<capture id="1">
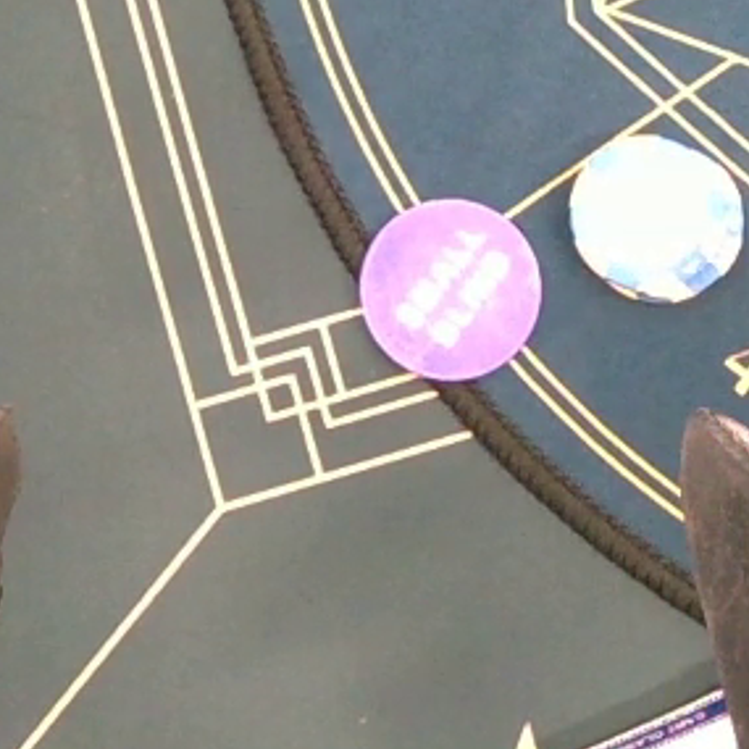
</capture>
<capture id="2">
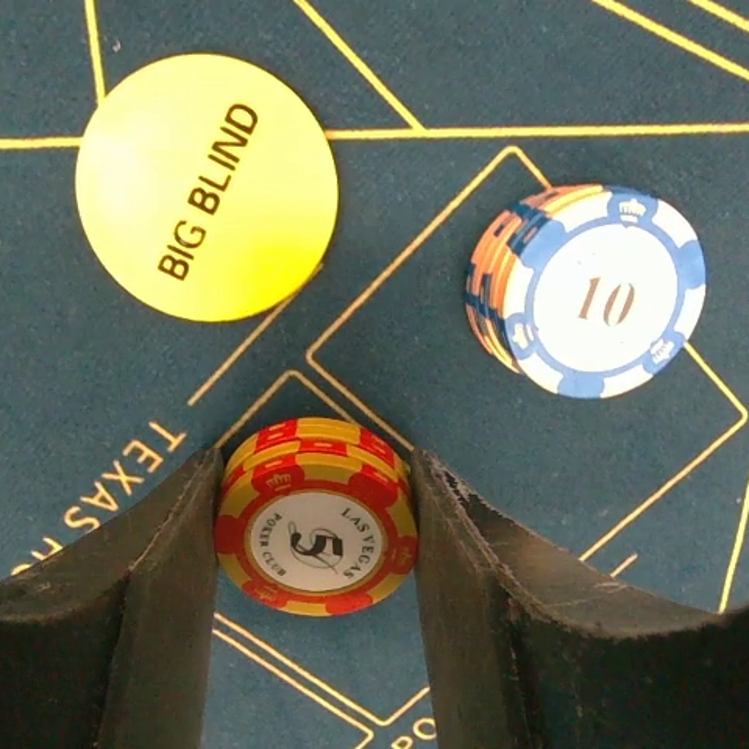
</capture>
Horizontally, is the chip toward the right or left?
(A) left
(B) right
B

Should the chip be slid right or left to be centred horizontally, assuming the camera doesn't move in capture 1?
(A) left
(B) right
A

